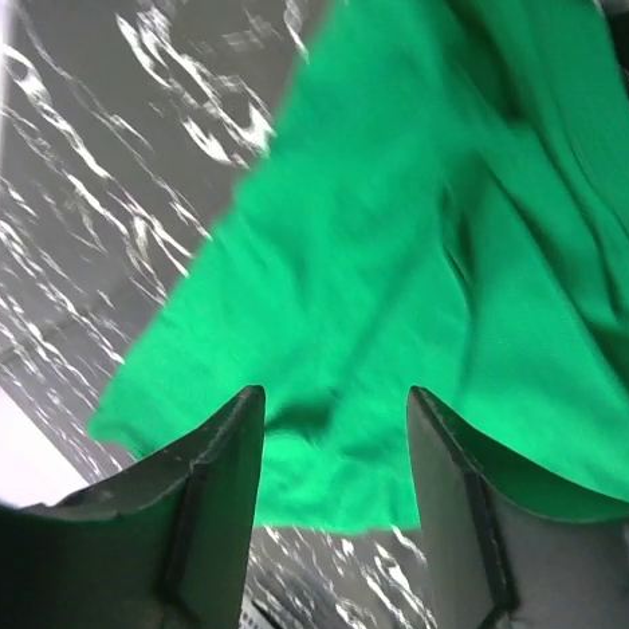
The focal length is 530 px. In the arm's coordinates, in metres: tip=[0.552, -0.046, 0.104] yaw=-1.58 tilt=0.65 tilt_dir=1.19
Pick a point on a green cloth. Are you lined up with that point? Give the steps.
Green cloth: pixel (462, 221)
Spot straight below the gripper: (455, 275)
Offset right in the picture ≈ -0.001 m
Offset up in the picture ≈ 0.022 m
Picture right, in the arm's axes = (cos(yaw), sin(yaw)) = (cos(-1.58), sin(-1.58)) = (-0.009, -1.000)
Picture up, in the arm's axes = (-sin(yaw), cos(yaw)) = (1.000, -0.009)
Move = offset right * picture right + offset up * picture up = -0.001 * (-0.009, -1.000) + 0.022 * (1.000, -0.009) = (0.022, 0.001) m
Target = tip + move = (0.552, -0.046) + (0.022, 0.001) = (0.574, -0.045) m
Length of the move = sqrt(0.022^2 + 0.001^2) = 0.022 m
Lined up (within 0.02 m)? 0.022 >= 0.02, so no
